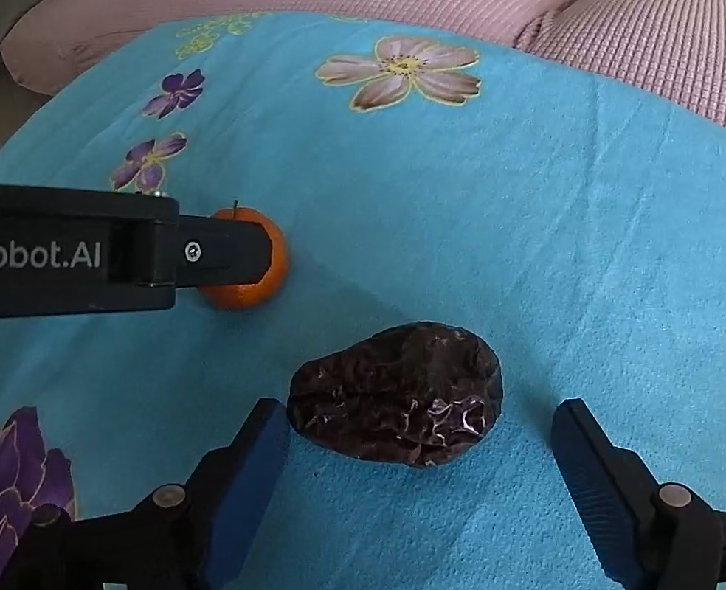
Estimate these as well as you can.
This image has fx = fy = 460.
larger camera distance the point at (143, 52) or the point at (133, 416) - The point at (143, 52).
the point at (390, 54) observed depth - 8.9 inches.
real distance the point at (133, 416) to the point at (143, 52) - 11.6 inches.
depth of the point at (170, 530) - 2.6 inches.
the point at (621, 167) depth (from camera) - 6.2 inches.
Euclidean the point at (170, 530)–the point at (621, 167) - 7.5 inches.
